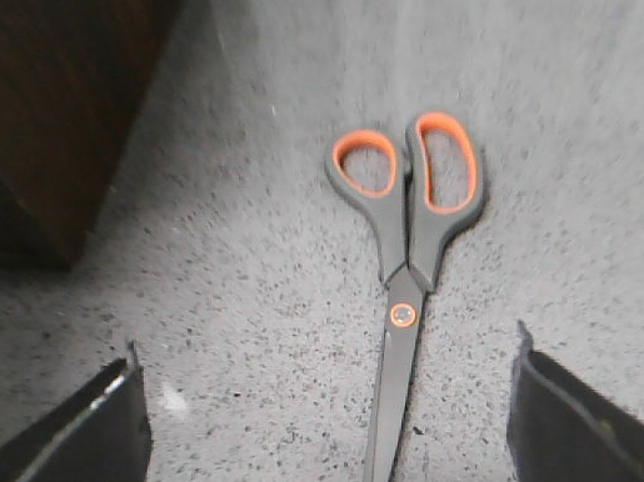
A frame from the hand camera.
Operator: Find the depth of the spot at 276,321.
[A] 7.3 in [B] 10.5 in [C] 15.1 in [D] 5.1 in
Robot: [B]
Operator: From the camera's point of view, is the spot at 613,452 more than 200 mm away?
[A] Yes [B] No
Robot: [B]
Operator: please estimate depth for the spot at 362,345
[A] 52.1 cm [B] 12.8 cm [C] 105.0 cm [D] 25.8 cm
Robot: [D]
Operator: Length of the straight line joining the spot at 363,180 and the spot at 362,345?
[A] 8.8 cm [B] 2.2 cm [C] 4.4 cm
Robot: [A]
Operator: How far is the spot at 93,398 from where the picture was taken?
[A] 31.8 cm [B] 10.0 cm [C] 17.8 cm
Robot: [B]
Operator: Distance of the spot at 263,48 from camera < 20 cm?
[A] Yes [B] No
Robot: [B]
